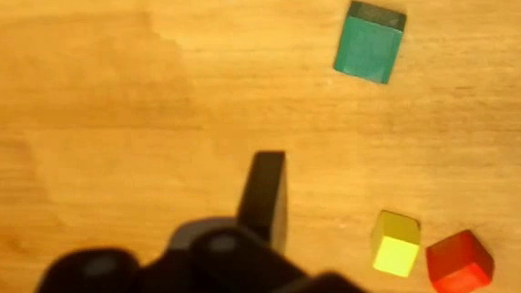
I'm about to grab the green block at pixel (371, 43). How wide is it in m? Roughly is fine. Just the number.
0.04
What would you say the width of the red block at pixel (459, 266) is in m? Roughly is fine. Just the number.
0.05
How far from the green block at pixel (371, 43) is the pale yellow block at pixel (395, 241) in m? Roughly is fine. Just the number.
0.16
